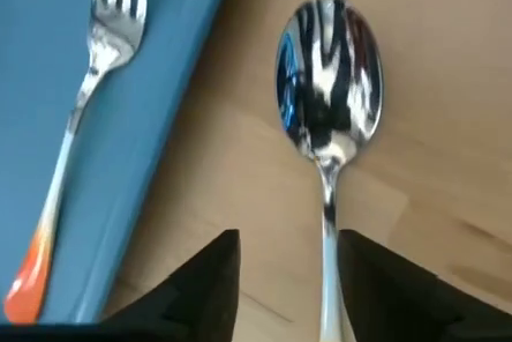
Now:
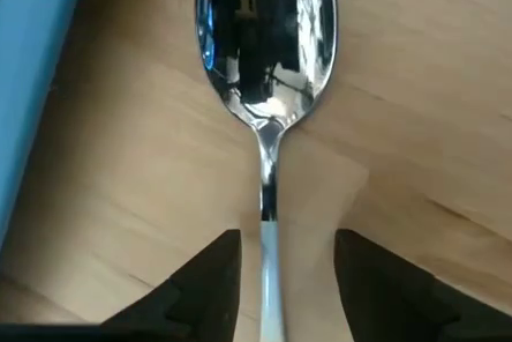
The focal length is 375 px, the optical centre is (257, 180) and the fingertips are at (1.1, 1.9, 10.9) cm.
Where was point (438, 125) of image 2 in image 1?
[467, 162]
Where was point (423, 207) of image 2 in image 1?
[457, 228]
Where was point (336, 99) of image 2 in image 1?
[384, 143]
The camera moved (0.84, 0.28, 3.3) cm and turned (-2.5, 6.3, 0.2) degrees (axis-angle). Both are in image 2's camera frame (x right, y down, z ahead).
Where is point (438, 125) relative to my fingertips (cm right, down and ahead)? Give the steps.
In image 1: (467, 162)
Lens distortion: small
With the camera's turn undone = (467, 162) rotated by (2.5, -6.3, -0.2) degrees = (416, 146)
Shift in x = 416 - 438 = -22 px
Pixels from centre = 416 - 257 = 159 px
Depth = (focal length * move right - pixels from centre * move ahead) / shift = (375 * 0.84 - 159 * 3.3) / (-22) = (315 - 524.7) / (-22) = -209.7 / (-22) = 9.5 cm
Right of the camera = (x - centre x) * depth / focal length = (438 - 257) * 9.5 / 375 = 4.6 cm
Down from the camera = (y - centre y) * depth / focal length = (125 - 180) * 9.5 / 375 = -1.4 cm
From the fingertips = (right, down, depth) - fingertips = (4.6, -1.4, 9.5) - (1.1, 1.9, 10.9) = (3.5, -3.3, -1.4) cm
Would closing now pinch that exact spot? no
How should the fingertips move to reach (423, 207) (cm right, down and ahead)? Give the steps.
In image 1: (457, 228)
Lens distortion: small, but there's too little parallax to triangulate reliably
Depth by eye ~ 10.2 cm
Right of the camera = (x - centre x) * depth / focal length = (423 - 257) * 10.2 / 375 = 4.5 cm
Down from the camera = (y - centre y) * depth / focal length = (207 - 180) * 10.2 / 375 = 0.7 cm
From the fingertips = (right, down, depth) - fingertips = (4.5, 0.7, 10.2) - (1.1, 1.9, 10.9) = (3.4, -1.2, -0.7) cm
Would closing now pinch that exact spot? maybe
